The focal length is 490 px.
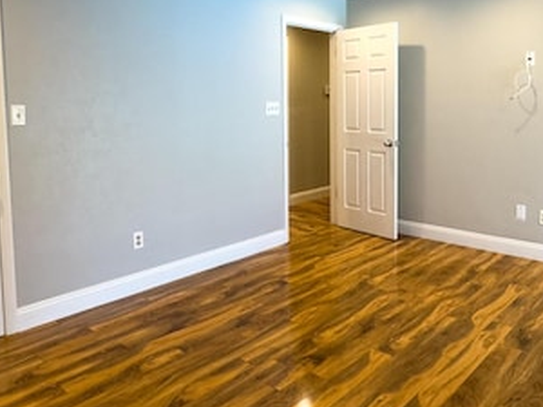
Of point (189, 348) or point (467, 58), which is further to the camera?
point (467, 58)

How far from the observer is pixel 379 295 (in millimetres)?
3321

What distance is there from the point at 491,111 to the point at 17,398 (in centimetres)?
370

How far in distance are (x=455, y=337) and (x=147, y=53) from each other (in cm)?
267

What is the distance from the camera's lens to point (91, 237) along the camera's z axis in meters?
3.37

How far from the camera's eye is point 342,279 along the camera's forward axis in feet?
12.0

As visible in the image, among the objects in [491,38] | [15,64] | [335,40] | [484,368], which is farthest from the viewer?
[335,40]

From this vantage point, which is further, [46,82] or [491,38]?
[491,38]

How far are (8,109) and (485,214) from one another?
11.8ft

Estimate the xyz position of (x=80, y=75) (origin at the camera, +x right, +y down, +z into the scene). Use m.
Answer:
(-1.17, -0.82, 3.14)

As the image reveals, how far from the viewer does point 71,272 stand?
3319 mm

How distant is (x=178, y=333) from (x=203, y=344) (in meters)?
0.22

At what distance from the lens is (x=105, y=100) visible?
328cm

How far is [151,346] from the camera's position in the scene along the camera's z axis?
2.88m

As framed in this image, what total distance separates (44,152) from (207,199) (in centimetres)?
125

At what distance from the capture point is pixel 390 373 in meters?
2.43

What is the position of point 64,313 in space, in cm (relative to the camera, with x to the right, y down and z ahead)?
(-123, 64, 330)

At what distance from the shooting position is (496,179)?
157 inches

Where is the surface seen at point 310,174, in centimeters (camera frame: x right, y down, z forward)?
(56, -42, 653)

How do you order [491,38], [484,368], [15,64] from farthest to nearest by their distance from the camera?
[491,38] > [15,64] > [484,368]

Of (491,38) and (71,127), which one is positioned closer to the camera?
(71,127)

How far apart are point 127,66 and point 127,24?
0.28 metres

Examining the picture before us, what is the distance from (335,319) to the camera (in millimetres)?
3027
